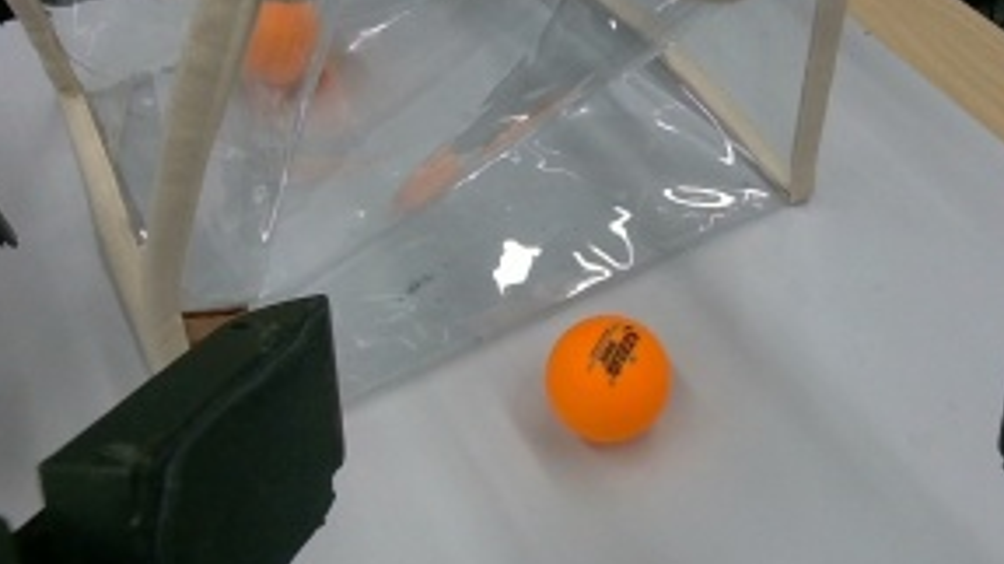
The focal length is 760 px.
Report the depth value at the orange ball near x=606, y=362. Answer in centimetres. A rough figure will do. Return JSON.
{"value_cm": 23}
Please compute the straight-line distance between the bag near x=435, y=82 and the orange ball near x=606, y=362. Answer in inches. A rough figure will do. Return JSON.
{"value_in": 7}
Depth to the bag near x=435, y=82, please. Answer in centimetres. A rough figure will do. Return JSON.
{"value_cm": 35}
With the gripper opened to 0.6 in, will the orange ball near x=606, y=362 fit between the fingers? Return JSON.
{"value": false}
